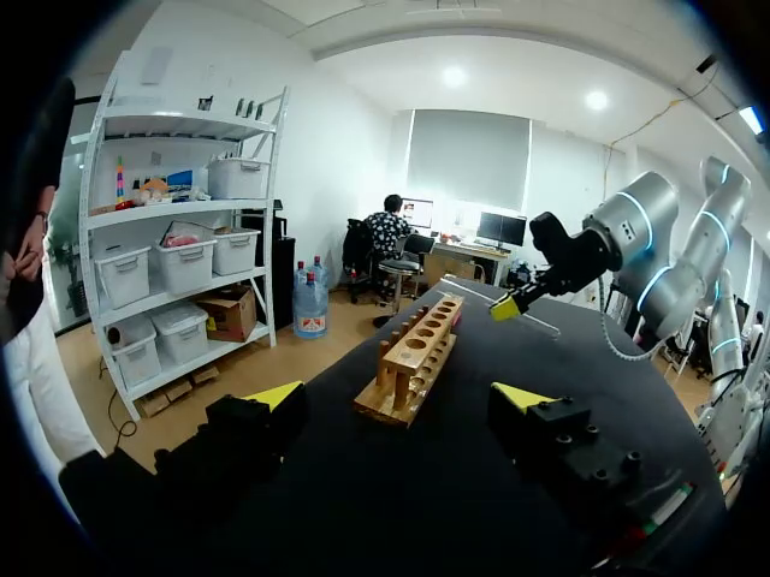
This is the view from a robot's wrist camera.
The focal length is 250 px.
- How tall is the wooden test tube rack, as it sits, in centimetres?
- about 8.4cm
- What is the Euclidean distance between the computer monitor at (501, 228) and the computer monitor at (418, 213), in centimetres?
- about 97.6cm
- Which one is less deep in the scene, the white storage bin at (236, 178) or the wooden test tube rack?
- the wooden test tube rack
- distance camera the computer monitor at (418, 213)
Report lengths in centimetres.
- about 286.8cm
